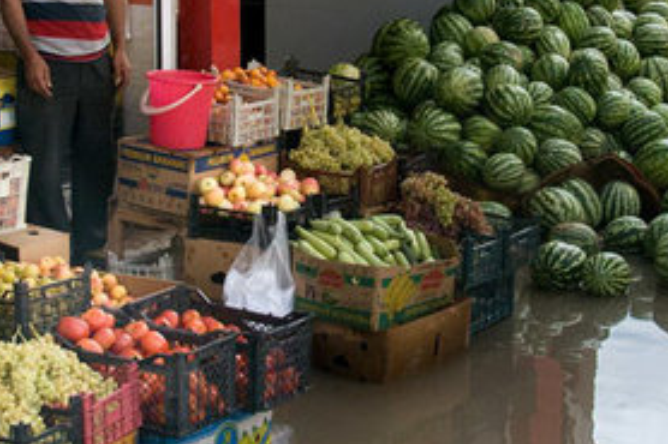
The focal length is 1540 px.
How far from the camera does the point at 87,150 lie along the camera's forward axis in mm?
7563

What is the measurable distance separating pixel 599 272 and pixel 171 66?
8.75 feet

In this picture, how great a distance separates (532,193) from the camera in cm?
893

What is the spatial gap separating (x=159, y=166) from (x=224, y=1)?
159 centimetres

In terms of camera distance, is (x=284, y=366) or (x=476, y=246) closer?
(x=284, y=366)

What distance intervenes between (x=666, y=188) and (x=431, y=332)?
2.94 meters

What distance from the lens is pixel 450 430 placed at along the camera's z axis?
622cm

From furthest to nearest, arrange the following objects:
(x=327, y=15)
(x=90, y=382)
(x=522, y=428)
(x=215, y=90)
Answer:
(x=327, y=15) → (x=215, y=90) → (x=522, y=428) → (x=90, y=382)

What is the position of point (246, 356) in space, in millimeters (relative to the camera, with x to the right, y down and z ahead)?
(-329, 503, 5767)

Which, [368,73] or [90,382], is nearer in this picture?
[90,382]

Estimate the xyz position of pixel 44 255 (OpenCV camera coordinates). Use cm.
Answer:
(-122, 14, 646)

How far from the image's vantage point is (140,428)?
550cm

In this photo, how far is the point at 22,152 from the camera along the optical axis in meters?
7.47

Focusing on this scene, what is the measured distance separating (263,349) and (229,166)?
205 cm

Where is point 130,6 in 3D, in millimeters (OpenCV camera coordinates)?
(-1152, -1227, 8653)

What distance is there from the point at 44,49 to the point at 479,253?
2271 millimetres

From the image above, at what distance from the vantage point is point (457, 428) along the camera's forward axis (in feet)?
20.5

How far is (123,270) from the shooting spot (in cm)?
780

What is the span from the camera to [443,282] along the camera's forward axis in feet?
22.7

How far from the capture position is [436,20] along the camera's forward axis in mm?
10020

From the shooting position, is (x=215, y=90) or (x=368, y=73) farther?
(x=368, y=73)

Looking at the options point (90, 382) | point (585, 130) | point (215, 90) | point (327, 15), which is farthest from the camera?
point (327, 15)

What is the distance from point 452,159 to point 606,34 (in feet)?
5.20
